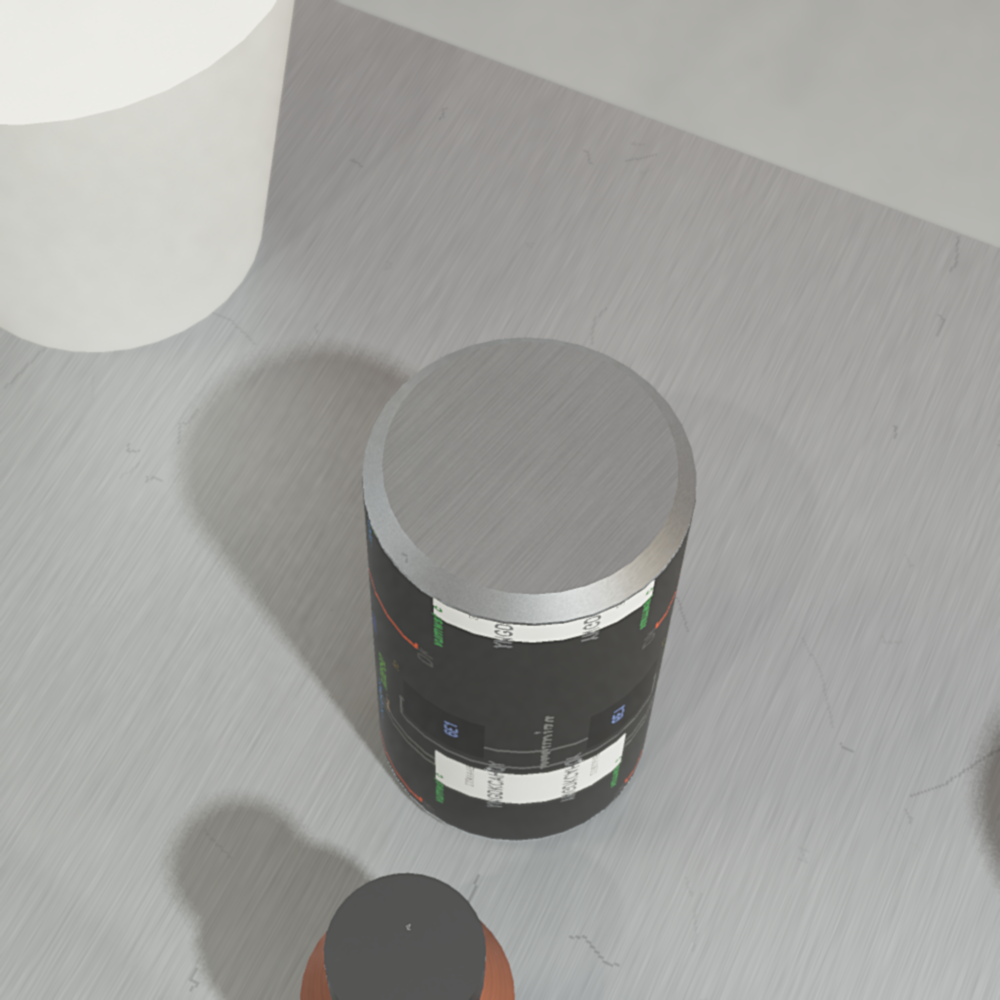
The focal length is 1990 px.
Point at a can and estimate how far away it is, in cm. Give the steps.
Location: (522, 580)
Opposite edges: (371, 600), (679, 578)
Apparent span = sqrt((679 - 371)^2 + (600 - 578)^2) = 309 px
Real span: about 6.4 cm
Depth = focal length * real span / apparent span = 1990 * 6.4 / 309 = 41.2 cm
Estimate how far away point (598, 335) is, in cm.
55.5
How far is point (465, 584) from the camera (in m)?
0.376
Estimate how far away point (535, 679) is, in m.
0.397
